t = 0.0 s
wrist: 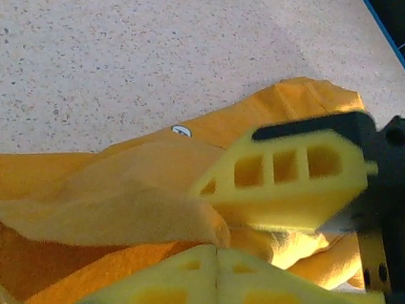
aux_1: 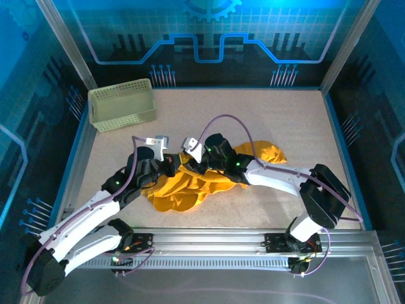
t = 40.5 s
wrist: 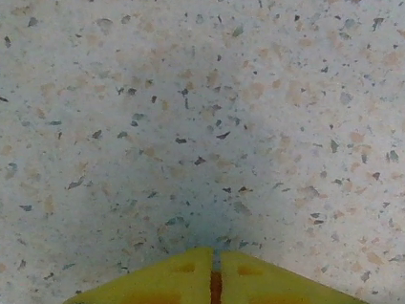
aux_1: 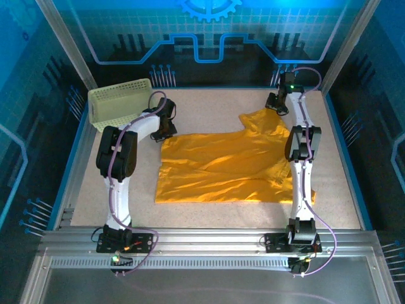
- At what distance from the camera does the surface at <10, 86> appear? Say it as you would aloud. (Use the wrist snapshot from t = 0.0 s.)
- twenty-nine centimetres
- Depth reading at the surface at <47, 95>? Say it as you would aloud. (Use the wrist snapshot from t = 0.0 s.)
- thirty centimetres
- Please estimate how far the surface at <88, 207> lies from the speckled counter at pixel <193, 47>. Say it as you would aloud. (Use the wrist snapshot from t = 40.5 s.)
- five centimetres
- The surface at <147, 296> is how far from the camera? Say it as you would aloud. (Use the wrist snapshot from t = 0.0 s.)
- seven centimetres
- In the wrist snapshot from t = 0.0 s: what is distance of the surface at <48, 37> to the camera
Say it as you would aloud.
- thirty-three centimetres
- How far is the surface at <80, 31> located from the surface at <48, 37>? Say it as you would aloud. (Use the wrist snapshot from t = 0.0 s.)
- three centimetres
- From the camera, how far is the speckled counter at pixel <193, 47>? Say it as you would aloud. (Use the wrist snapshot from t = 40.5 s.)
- nine centimetres
